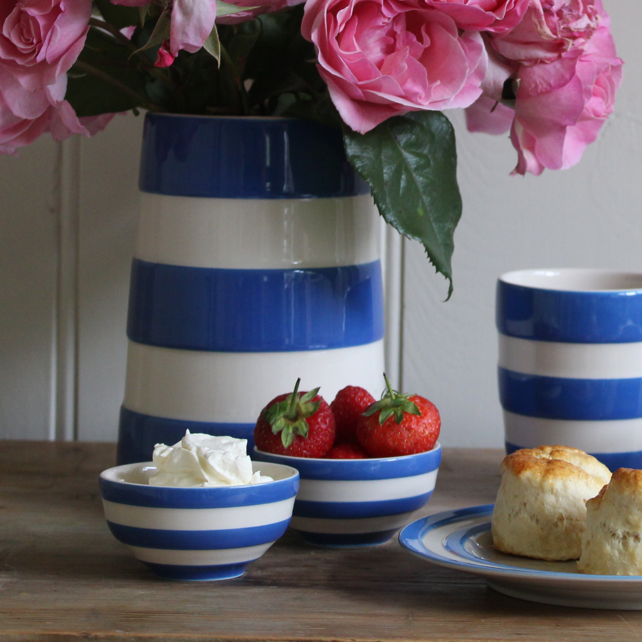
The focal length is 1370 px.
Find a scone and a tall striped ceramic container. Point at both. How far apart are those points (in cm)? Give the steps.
Scone: pixel (545, 501), depth ≈ 65.1 cm
Tall striped ceramic container: pixel (246, 275), depth ≈ 75.6 cm
Offset across the image ≈ 18.5 cm
Depth offset = 75.6 - 65.1 = 10.5 cm
Distance = √(offset across the image² + depth offset²) = √(18.5² + 10.5²) = 21.3 cm
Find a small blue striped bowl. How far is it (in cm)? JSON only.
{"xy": [198, 521], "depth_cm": 63.2}
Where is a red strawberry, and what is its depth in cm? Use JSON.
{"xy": [398, 426], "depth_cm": 69.0}
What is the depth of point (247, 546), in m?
0.645
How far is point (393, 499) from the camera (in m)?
0.691
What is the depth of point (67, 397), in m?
1.008
